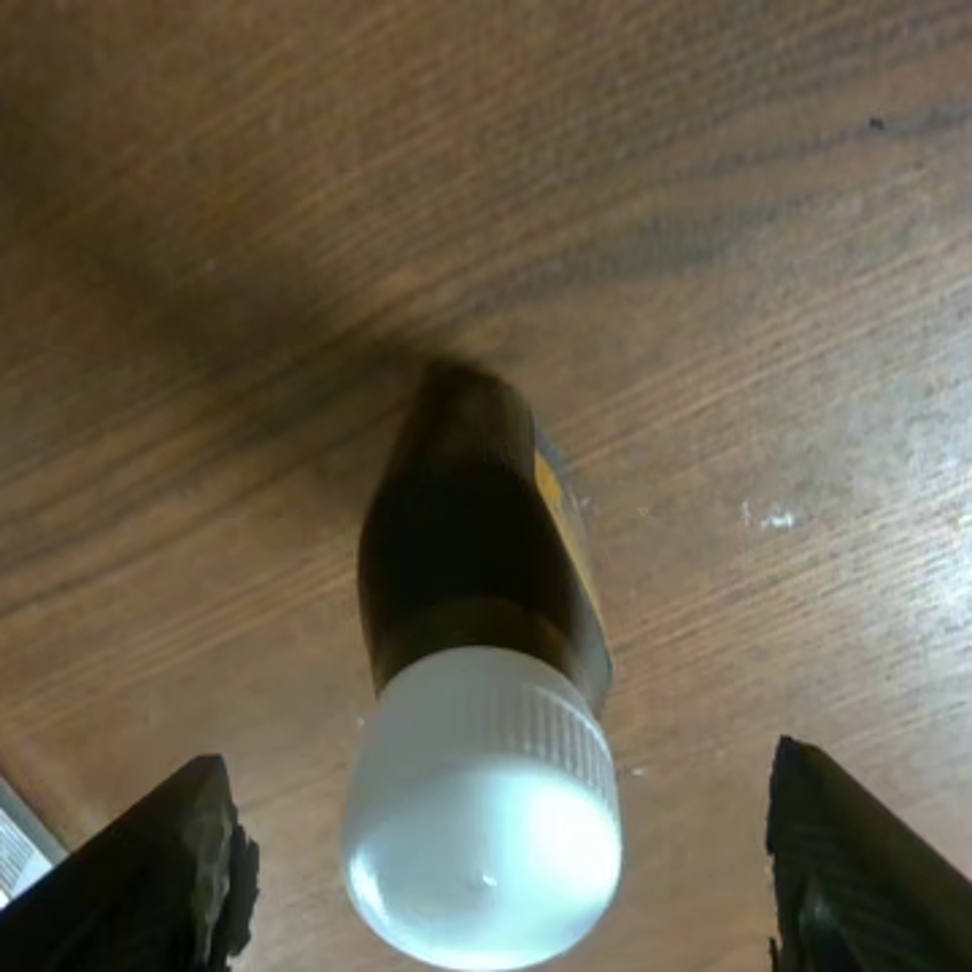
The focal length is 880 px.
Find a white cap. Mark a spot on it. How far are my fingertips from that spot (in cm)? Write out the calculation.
Where the fingertips would meet: at (465, 804), depth: about 9.5 cm
White cap: at (484, 800), depth: about 8.6 cm
Ahead = object depth - fingertip depth = 8.6 - 9.5 = -0.9 cm
Right of the fingertips: about 0.2 cm
Down from the fingertips: about -0.4 cm
Straight-line distance = sqrt(ahead^2 + right^2 + down^2) = sqrt((-0.9)^2 + 0.2^2 + (-0.4)^2) = 1.0 cm
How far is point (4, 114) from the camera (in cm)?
17.1
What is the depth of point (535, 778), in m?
0.09
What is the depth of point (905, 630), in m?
0.20
